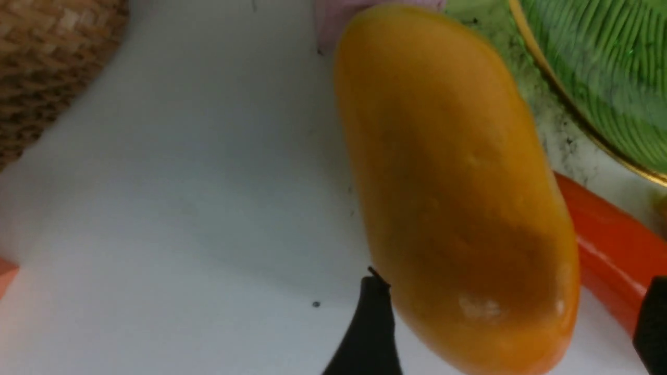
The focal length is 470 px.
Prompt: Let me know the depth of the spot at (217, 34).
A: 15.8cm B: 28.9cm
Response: A

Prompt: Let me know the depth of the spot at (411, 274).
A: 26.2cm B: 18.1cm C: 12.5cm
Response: C

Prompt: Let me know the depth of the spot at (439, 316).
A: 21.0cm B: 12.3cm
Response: B

